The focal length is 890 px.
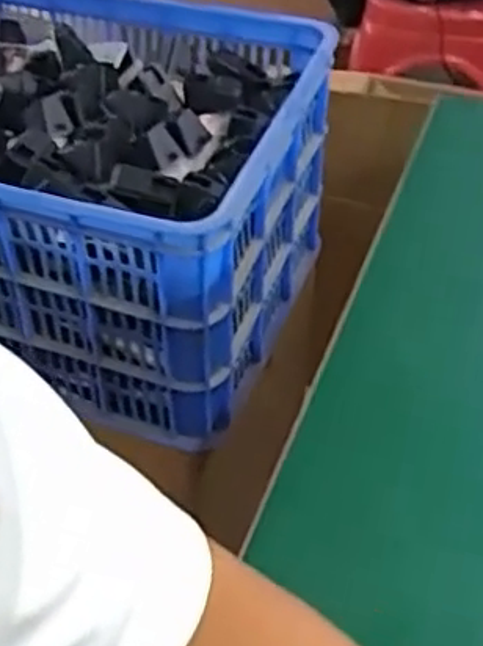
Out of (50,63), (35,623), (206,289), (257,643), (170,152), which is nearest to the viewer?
(35,623)

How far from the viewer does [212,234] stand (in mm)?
740

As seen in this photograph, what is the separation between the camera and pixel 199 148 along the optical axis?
924 mm

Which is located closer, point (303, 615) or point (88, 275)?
point (303, 615)

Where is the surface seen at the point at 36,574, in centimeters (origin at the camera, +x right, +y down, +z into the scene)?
(-7.3, 8.9, 32.0)

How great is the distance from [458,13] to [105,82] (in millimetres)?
780

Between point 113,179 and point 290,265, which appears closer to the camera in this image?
point 113,179

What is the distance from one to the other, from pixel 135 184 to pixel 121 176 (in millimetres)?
17

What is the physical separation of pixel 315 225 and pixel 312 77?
262 mm

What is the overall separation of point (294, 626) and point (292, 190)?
0.663m

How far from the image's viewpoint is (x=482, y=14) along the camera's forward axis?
1.517m

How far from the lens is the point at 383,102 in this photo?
1129 mm

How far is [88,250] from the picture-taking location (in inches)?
32.08

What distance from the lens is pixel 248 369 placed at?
100.6 cm

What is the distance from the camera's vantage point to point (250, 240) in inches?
34.62

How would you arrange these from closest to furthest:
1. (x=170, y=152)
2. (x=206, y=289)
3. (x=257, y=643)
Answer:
1. (x=257, y=643)
2. (x=206, y=289)
3. (x=170, y=152)

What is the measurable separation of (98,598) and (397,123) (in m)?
0.916

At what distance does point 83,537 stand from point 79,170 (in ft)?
1.971

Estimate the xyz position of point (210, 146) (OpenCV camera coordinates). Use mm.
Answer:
(-33, -186, 929)

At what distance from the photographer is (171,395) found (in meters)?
0.893

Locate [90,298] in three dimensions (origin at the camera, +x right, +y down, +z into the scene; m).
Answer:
(-0.143, -0.023, 0.832)

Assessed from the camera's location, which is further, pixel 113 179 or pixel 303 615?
pixel 113 179

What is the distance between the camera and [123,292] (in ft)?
2.740
